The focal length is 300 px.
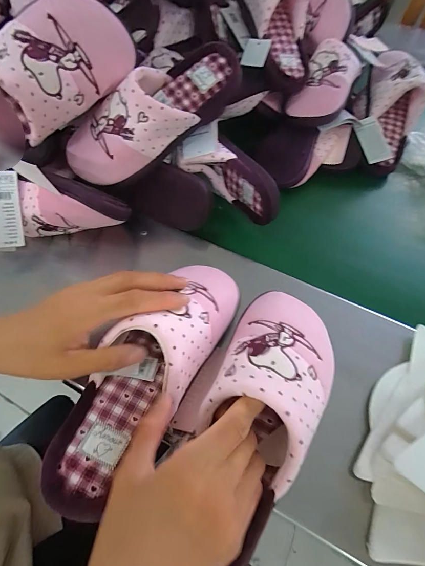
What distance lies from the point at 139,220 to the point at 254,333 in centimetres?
24.2

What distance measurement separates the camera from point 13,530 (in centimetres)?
32.7

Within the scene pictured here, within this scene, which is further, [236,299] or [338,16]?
[338,16]

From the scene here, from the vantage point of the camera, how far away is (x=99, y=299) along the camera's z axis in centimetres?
24.5

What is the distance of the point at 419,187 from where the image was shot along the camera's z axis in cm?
55.9

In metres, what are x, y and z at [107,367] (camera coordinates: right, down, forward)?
(-0.092, 0.073, 0.257)

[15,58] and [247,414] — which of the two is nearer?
[247,414]

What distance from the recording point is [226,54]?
37.9 centimetres

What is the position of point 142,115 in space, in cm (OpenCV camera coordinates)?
(-8.2, -19.6, 33.7)

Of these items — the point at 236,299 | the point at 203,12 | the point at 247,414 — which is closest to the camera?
the point at 247,414

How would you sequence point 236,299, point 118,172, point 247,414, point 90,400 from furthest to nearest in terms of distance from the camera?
point 118,172
point 236,299
point 90,400
point 247,414

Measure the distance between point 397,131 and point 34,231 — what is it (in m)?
0.645

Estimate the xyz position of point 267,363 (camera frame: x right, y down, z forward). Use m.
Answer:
(0.045, 0.066, 0.247)

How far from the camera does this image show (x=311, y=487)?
0.282m

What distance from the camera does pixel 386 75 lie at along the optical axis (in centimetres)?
54.0

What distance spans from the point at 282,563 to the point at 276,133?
1011mm

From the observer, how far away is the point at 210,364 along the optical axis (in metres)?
0.321

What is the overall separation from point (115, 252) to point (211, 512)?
340mm

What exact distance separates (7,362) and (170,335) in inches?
5.31

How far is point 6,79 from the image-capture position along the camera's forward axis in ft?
0.897

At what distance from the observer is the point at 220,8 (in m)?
0.481

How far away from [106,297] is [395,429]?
288 mm

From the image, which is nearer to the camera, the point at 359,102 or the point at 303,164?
the point at 303,164
